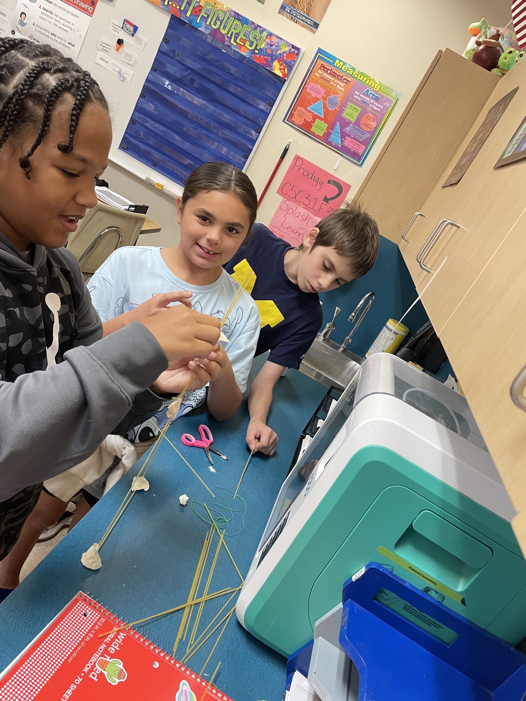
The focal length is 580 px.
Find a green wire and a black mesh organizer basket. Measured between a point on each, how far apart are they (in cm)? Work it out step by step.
Green wire: pixel (221, 515), depth ~ 92.1 cm
Black mesh organizer basket: pixel (315, 419), depth ~ 120.2 cm
Gap in the image plane ~ 21.4 cm
Depth gap = 120.2 - 92.1 = 28.1 cm
Straight-line distance = sqrt(gap in the image plane**2 + depth gap**2) = sqrt(21.4**2 + 28.1**2) = 35.3 cm
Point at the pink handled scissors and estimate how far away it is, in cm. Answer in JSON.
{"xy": [202, 442], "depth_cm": 104.1}
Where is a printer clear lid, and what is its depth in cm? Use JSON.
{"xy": [351, 397], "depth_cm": 89.4}
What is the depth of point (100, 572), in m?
0.758
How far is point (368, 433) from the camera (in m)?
0.663
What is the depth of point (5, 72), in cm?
64.8
